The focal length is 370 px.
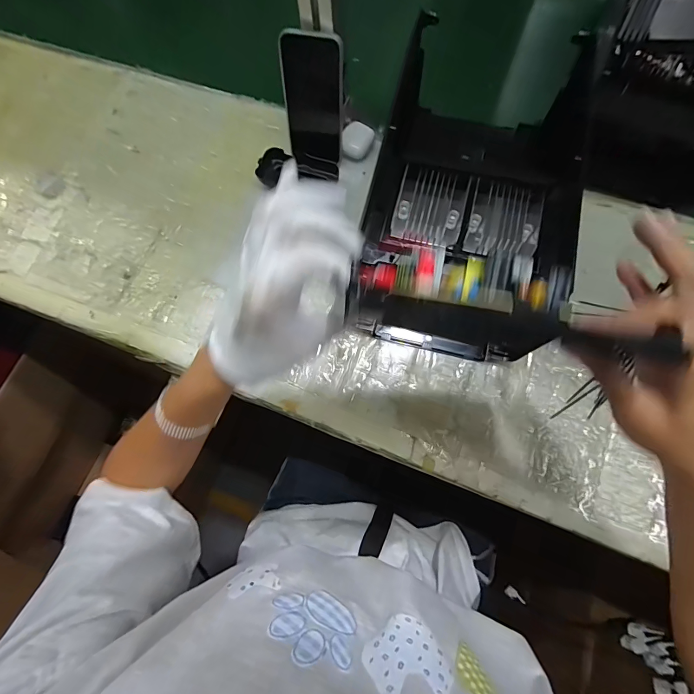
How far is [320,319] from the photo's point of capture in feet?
0.789

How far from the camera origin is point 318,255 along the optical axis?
0.220 metres

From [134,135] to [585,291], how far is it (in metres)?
0.648

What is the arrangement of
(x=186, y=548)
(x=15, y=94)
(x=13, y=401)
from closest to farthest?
(x=186, y=548)
(x=15, y=94)
(x=13, y=401)

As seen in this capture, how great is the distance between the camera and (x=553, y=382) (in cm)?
42.1

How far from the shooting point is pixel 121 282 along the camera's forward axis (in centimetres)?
48.1

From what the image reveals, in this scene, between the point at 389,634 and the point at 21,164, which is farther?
the point at 21,164

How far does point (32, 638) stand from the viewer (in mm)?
220

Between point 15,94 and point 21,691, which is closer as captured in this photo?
point 21,691

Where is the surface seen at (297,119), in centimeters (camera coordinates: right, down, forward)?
(-6.6, -29.9, 48.2)

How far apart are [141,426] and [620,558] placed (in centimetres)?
74.1

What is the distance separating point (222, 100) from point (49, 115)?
30.1 centimetres

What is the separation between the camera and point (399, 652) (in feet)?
0.789

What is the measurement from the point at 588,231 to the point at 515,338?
12.7cm

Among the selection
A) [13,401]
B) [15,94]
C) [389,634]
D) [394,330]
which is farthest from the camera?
[13,401]

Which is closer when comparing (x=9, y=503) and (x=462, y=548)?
(x=462, y=548)

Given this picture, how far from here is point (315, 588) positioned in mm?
287

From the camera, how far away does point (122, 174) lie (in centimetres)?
53.5

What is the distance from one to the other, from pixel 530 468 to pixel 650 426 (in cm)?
19.0

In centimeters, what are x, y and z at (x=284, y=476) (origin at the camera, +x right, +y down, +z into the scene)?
(-10.6, 21.9, 61.9)

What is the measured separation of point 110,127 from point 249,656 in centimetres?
70.0

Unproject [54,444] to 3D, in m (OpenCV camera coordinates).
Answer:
(-0.753, 0.251, 0.943)

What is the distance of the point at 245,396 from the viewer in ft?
1.406
